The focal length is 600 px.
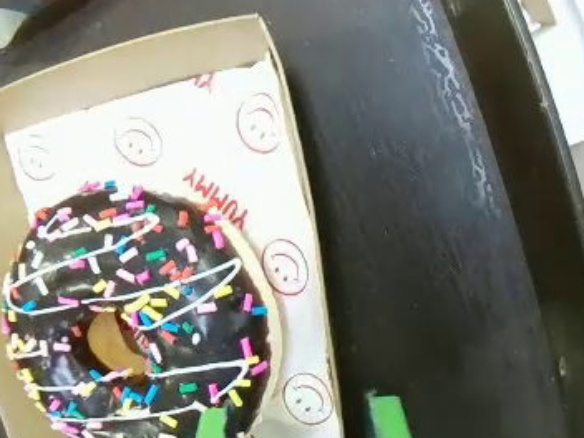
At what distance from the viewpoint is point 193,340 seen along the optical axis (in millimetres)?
158

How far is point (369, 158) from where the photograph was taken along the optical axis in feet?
0.565

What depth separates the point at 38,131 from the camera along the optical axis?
199 mm

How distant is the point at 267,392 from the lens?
171mm

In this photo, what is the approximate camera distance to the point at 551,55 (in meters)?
0.323

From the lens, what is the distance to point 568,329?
0.490ft

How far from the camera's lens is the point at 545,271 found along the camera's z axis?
153mm

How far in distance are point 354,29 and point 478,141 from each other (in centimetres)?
4.8

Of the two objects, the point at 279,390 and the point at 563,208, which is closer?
the point at 563,208

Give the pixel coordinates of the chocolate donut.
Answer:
[136,330]

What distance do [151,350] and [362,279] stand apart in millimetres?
65

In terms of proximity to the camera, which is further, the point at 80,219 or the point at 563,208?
the point at 80,219

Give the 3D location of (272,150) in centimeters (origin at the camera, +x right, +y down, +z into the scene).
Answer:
(-0.5, -2.0, 17.0)

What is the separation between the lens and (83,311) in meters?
0.169

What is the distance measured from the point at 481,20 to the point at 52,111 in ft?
0.462

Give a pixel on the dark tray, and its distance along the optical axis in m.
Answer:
(422, 148), 0.166 m

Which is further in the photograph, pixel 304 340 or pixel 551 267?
pixel 304 340

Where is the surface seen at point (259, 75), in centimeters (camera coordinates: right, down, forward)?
(-0.9, -4.2, 17.3)
